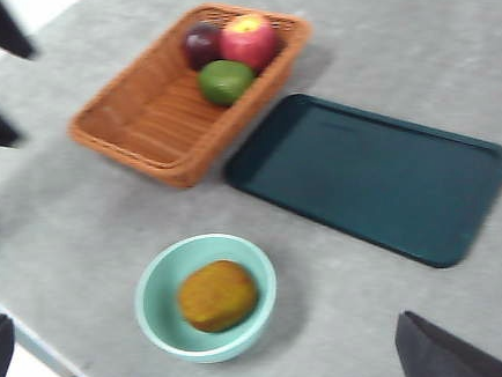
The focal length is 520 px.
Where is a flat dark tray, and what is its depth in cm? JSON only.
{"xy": [369, 175], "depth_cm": 55.5}
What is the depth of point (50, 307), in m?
0.542
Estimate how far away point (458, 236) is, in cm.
48.4
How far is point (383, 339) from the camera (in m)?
0.444
